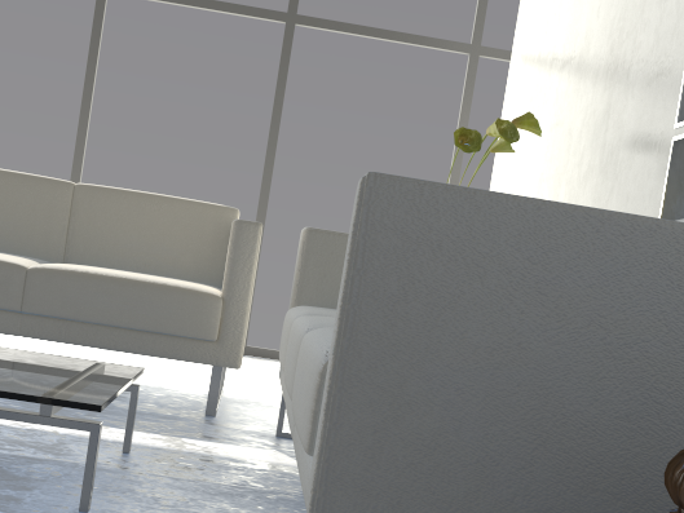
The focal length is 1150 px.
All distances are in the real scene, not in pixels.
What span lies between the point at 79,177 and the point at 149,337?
106 inches

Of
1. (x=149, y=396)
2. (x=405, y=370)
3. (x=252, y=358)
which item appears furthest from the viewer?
(x=252, y=358)

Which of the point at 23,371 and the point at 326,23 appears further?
the point at 326,23

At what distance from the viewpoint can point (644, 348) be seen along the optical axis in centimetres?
141

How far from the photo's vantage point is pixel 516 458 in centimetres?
140

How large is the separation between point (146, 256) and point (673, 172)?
1884mm

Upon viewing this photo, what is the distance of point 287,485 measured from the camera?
8.07 ft

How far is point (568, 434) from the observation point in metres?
1.40

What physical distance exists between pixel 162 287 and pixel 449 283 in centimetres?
207

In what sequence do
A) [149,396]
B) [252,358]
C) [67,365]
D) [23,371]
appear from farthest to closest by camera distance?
[252,358] > [149,396] > [67,365] > [23,371]

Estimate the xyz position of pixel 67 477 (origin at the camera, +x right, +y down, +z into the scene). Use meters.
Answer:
(-0.53, 0.43, 2.18)

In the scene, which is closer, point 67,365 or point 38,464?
point 38,464

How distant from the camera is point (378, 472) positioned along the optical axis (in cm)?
138

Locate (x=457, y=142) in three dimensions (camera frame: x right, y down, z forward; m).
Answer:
(0.32, -0.32, 3.27)

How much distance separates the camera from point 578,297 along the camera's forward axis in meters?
1.40

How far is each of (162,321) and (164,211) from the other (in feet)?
2.29

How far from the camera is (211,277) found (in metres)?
3.96

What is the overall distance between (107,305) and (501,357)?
2126 millimetres

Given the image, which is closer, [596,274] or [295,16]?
[596,274]

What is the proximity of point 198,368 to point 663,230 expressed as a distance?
11.7 ft

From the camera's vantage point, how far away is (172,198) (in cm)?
396

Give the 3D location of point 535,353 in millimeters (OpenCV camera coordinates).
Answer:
(237, 119, 1399)

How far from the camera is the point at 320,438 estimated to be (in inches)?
54.6
